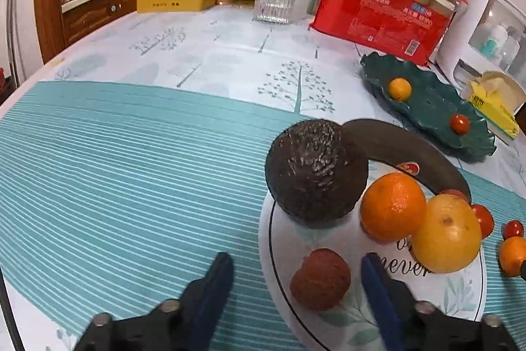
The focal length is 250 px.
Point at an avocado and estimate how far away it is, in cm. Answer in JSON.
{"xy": [316, 173], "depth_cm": 12.4}
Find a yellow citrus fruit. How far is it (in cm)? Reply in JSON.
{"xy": [446, 234], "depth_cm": 13.2}
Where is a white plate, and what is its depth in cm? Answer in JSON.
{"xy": [438, 297], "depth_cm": 14.9}
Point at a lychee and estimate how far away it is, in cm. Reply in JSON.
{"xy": [321, 279], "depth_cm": 11.4}
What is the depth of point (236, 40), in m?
0.325
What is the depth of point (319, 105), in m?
0.252
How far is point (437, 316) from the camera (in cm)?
6.6
